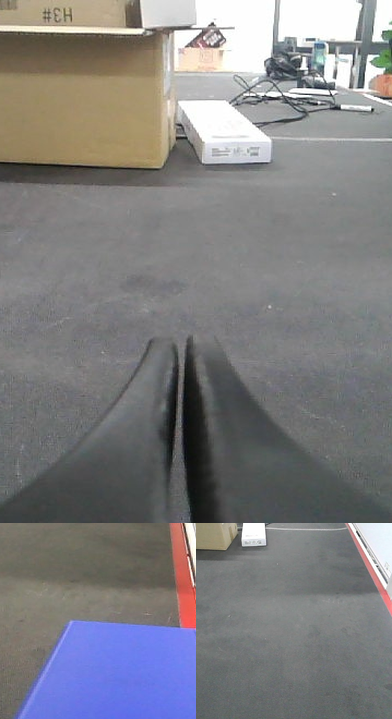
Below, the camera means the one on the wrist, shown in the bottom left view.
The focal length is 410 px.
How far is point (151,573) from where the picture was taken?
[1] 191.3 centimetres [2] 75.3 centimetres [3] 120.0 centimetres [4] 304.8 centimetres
[2]
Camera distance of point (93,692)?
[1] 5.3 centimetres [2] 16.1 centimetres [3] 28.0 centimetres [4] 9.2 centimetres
[4]
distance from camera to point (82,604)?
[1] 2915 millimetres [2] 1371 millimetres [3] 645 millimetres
[3]
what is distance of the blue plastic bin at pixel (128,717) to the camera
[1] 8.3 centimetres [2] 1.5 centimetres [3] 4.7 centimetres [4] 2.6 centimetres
[1]
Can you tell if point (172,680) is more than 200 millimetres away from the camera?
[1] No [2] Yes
[1]
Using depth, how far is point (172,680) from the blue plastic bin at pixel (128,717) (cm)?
2.0 centimetres
